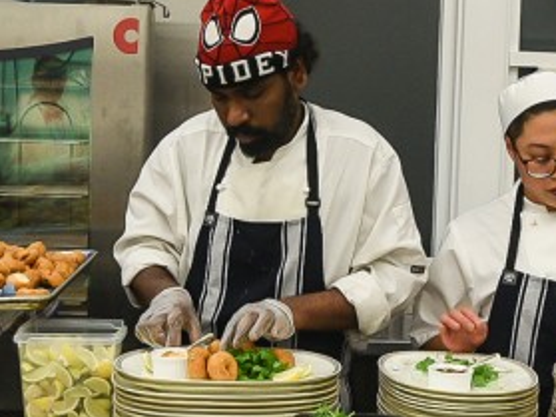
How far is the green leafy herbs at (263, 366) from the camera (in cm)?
246.1
